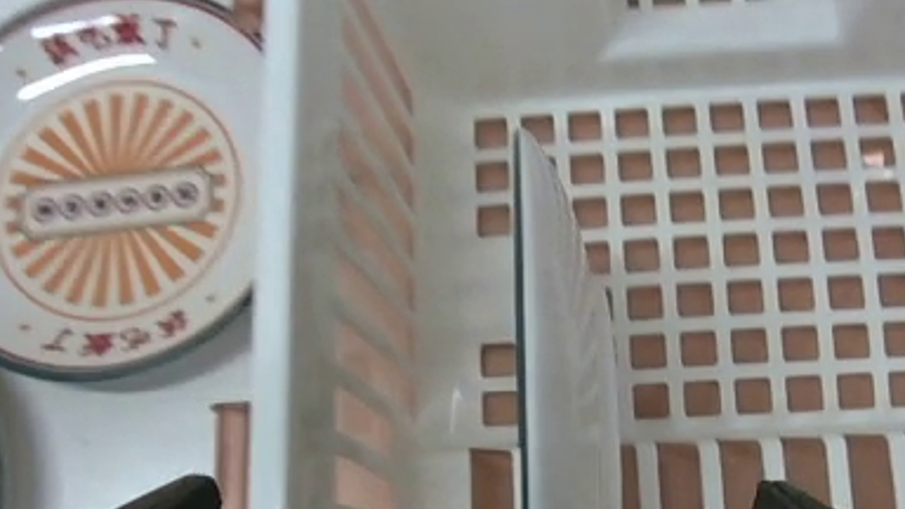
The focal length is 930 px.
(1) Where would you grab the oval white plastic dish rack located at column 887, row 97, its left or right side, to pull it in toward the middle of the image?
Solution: left
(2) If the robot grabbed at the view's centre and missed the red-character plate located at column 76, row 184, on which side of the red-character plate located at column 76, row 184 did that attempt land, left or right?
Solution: right
